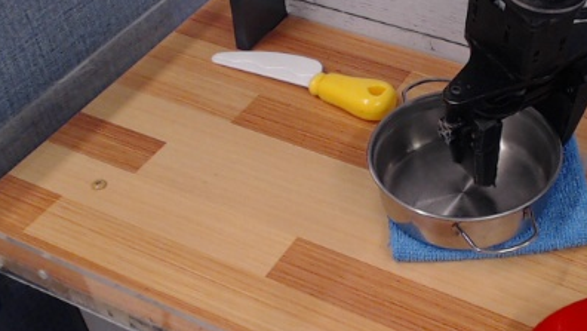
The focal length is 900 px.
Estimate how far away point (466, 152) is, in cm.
47.0
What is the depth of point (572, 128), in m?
0.488
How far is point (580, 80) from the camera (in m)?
0.461
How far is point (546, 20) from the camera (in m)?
0.407
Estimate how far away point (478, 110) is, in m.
0.433
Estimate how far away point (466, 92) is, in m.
0.422
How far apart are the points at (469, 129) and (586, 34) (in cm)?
8.0
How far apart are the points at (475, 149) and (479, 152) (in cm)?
0.3
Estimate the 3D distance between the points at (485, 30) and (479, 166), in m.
0.068
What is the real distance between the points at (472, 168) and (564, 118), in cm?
5.8
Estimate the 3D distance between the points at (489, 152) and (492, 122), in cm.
2.0
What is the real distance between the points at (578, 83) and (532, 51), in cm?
5.3
